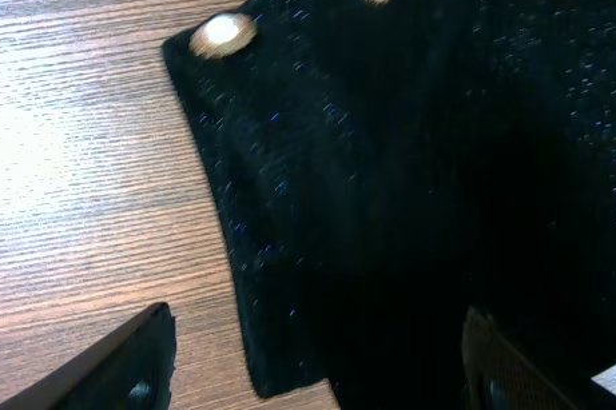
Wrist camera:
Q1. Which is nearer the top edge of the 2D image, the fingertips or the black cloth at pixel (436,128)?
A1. the black cloth at pixel (436,128)

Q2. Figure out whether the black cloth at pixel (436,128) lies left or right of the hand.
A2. right

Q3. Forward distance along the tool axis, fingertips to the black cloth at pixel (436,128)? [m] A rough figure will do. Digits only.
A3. 0.15

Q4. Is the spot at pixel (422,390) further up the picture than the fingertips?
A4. no

